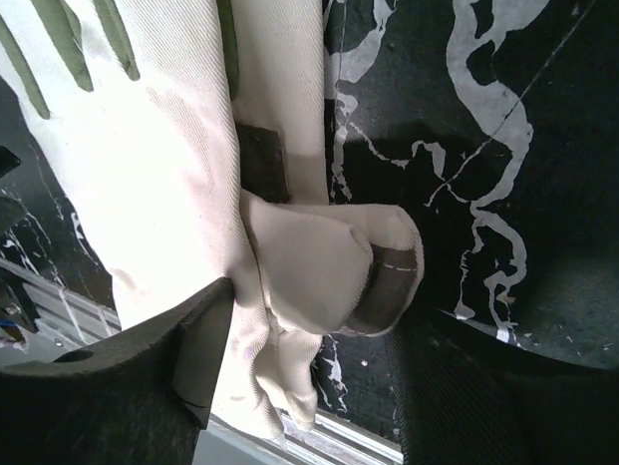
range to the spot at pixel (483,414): 6.5 cm.
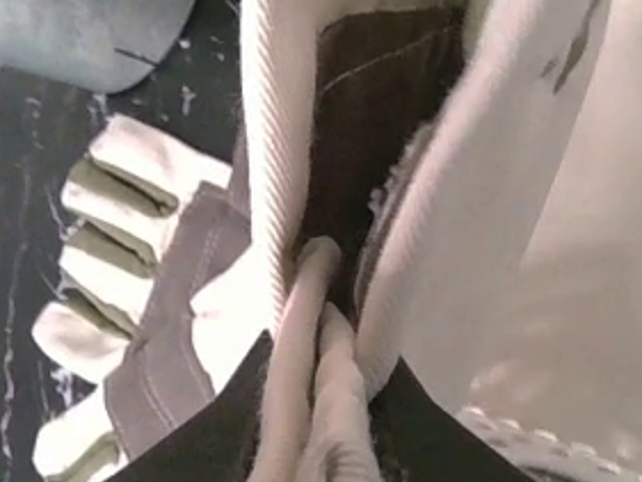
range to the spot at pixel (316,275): 12.8 cm.
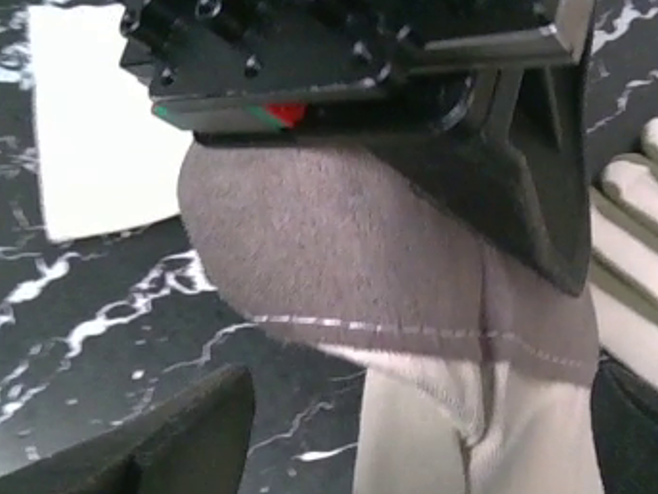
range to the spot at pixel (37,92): 39.6 cm.
